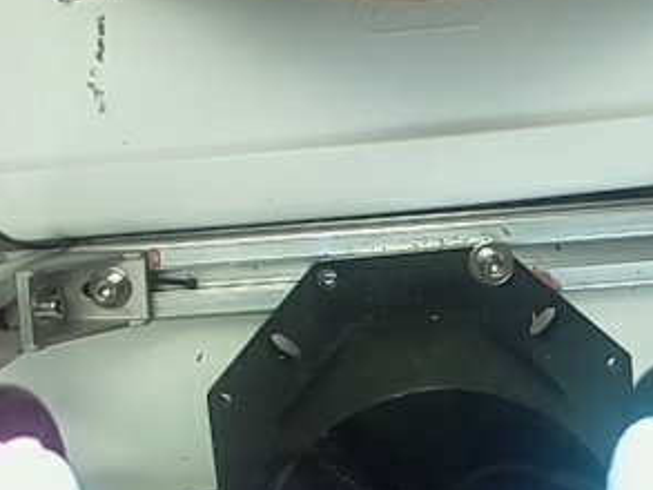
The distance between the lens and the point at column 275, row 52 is 26.6 centimeters.
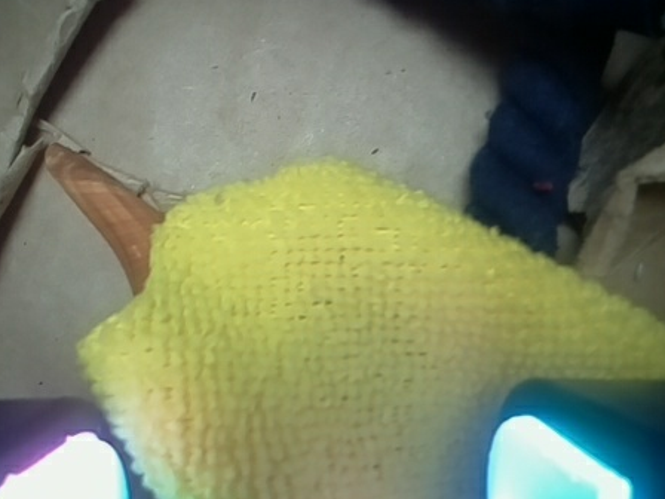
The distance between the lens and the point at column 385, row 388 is 7.9 centimeters.
